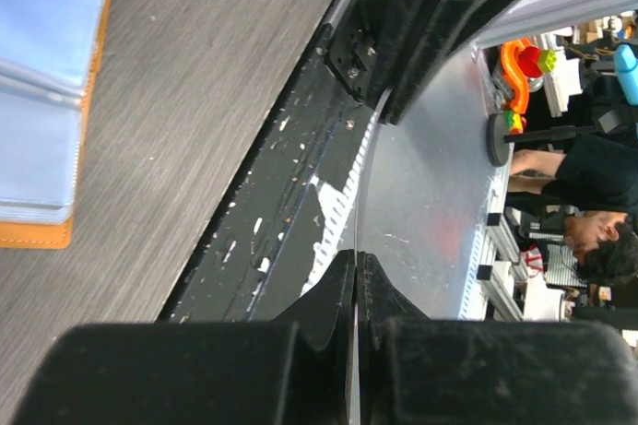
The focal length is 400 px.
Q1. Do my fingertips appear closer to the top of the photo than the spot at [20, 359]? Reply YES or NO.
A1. YES

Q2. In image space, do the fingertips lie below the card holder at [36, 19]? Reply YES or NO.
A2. YES

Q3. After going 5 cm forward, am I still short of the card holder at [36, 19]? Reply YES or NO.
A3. YES

